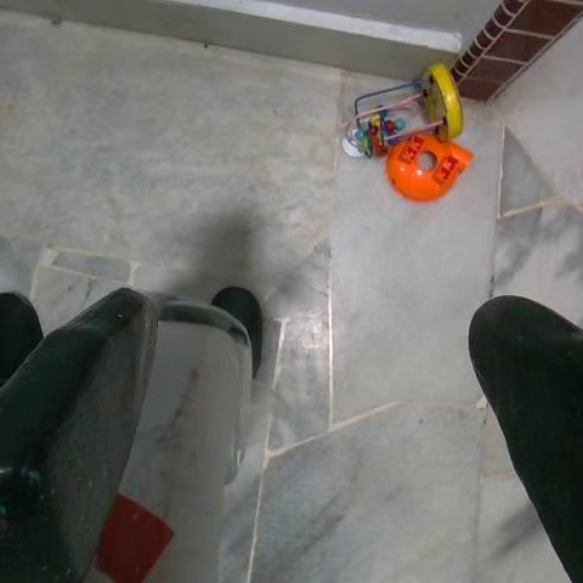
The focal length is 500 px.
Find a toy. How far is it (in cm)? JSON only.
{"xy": [381, 126], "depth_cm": 60.9}
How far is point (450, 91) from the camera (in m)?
0.538
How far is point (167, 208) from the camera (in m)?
0.637
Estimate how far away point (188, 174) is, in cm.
63.7
